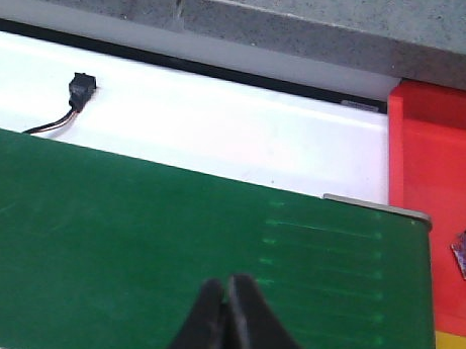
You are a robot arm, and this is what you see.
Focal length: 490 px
Is the tool center point of the end effector to the left of the small black connector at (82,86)? Yes or no?
no
If I nudge the gripper to the left, will it move toward the red tray at (464,149)? Yes or no?
no
To get the small black connector onto the red tray at (464,149), is the required image direction down or up?
down
